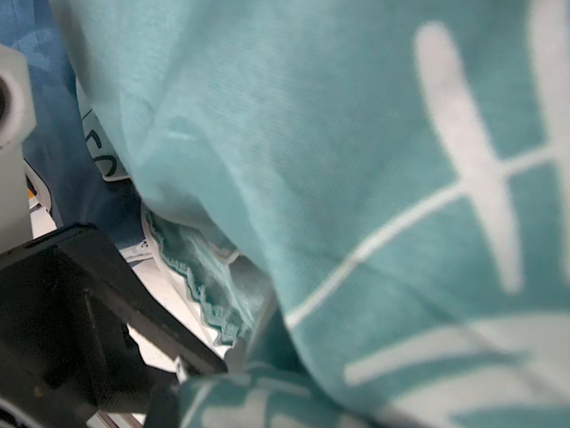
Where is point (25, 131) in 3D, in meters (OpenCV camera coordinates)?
(-0.080, -0.023, 0.112)

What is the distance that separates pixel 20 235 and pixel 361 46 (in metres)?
0.139

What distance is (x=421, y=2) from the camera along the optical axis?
0.182 feet

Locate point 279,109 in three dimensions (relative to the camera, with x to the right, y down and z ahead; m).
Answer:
(-0.001, -0.015, 0.066)

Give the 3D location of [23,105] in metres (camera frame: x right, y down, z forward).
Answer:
(-0.077, -0.030, 0.107)

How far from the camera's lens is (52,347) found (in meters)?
0.138

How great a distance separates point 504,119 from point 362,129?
0.016 metres

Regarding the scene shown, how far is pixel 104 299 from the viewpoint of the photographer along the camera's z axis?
0.130 meters

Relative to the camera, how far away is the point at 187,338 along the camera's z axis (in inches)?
4.51

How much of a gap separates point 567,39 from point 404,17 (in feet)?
0.054

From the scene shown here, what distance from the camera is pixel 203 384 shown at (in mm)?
87

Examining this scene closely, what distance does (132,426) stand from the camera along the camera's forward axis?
0.541 ft

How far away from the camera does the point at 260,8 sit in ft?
0.209

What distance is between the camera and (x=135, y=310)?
0.397 feet

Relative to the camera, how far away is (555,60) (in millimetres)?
55
